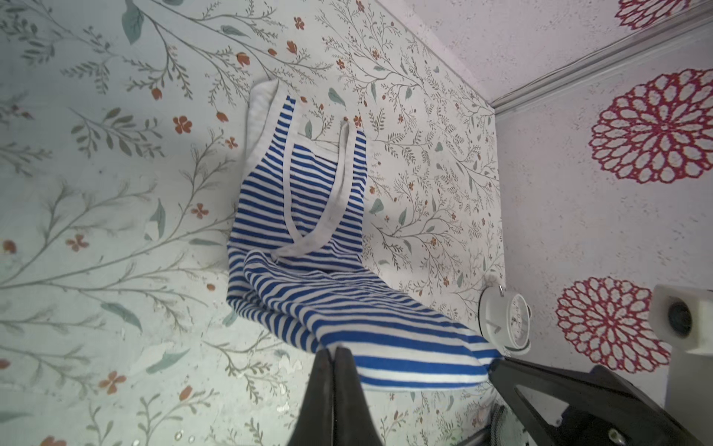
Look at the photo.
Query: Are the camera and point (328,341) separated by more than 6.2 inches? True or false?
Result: False.
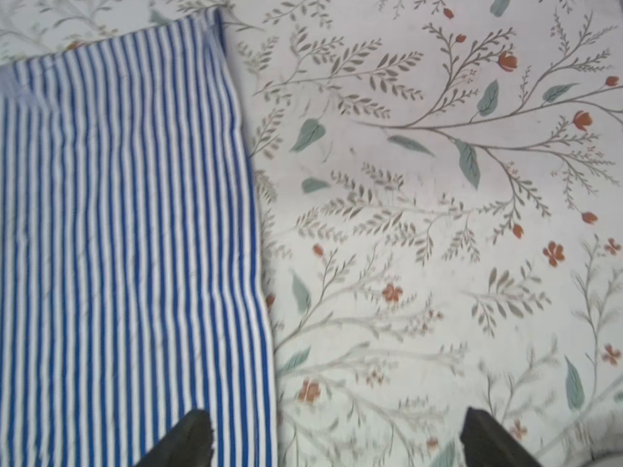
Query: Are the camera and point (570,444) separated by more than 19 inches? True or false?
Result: False.
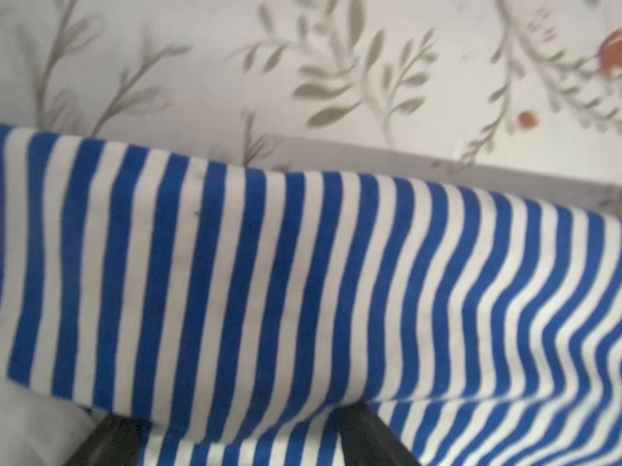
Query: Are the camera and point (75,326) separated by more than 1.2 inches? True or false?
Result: True.
